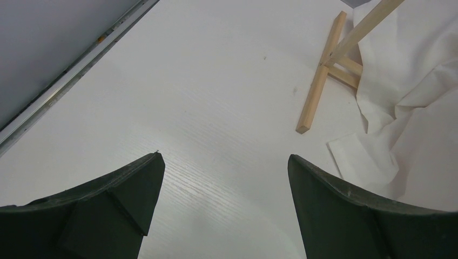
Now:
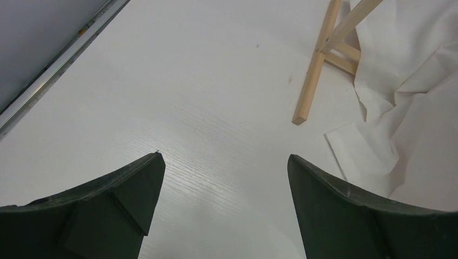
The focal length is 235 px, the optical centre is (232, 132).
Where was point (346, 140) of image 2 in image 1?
[347, 150]
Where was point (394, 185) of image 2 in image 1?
[395, 196]
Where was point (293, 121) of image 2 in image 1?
[296, 130]
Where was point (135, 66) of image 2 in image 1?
[149, 72]
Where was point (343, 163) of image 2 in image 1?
[344, 172]
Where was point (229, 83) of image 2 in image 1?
[237, 92]
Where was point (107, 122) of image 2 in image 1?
[120, 123]
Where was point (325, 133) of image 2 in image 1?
[327, 143]
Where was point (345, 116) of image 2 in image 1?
[347, 127]
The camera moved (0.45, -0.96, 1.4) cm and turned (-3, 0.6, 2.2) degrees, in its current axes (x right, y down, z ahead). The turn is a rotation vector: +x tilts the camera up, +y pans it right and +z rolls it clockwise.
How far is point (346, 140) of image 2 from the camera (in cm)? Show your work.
Same point in image 1: (347, 150)
Lens distortion: small
With the camera's turn undone = (347, 150) rotated by (3, -0.6, -2.2) degrees = (344, 133)
Shift in y = 133 − 140 = -7 px, too small to triangulate
Depth ≈ 35.4 cm
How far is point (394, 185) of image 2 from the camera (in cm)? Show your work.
Same point in image 1: (395, 196)
Lens distortion: small
With the camera's turn undone = (395, 196) rotated by (3, -0.6, -2.2) degrees = (392, 176)
Shift in y = 176 − 185 = -9 px, too small to triangulate
Depth ≈ 32.6 cm
